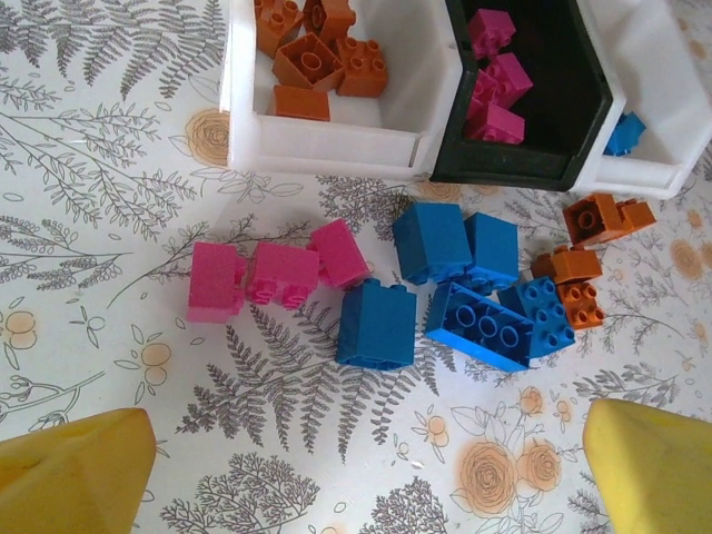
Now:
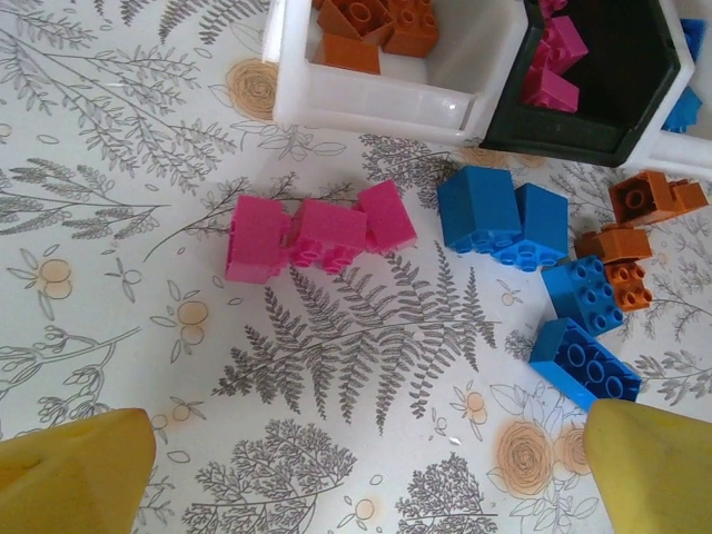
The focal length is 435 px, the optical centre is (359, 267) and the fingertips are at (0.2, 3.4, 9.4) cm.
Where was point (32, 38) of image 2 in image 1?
out of view
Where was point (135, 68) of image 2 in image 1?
[97, 125]
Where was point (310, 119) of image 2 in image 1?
[263, 166]
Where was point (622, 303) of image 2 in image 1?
[574, 321]
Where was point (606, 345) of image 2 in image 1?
[565, 361]
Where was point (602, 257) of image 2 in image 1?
[554, 278]
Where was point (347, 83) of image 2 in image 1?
[296, 131]
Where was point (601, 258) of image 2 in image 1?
[553, 279]
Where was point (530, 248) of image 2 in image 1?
[482, 275]
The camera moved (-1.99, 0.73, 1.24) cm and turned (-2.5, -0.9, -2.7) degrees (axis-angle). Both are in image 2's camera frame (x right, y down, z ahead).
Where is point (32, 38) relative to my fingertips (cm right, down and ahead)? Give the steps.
Same point in image 1: out of view, so can't triangulate
Estimated depth: about 20.2 cm
Right of the camera: about -15.4 cm
Down from the camera: about -10.8 cm
Offset = (right, down, depth) - fingertips = (-15.4, -10.8, 20.2) - (0.2, 3.4, 9.4) = (-15.6, -14.2, 10.8) cm
Between the fingers? no
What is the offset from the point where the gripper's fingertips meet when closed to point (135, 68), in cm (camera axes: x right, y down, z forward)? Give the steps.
Same point in image 1: (97, 125)
Lens distortion: small
Without the rotation = (97, 125) rotated by (2.5, 0.9, 2.7) degrees = (110, 93)
Shift in x = 110 - 135 = -25 px
Pixels from centre = 110 - 359 = -249 px
Depth = (focal length * move right - pixels from centre * move ahead) / shift = (435 * (-1.99) - (-249) * 1.24) / (-25) = (-865.65 - (-308.76)) / (-25) = -556.89 / (-25) = 22.3 cm
Right of the camera: about -11.7 cm
Down from the camera: about -10.4 cm
Offset = (right, down, depth) - fingertips = (-11.7, -10.4, 22.3) - (0.2, 3.4, 9.4) = (-11.9, -13.8, 12.9) cm
Between the fingers? no
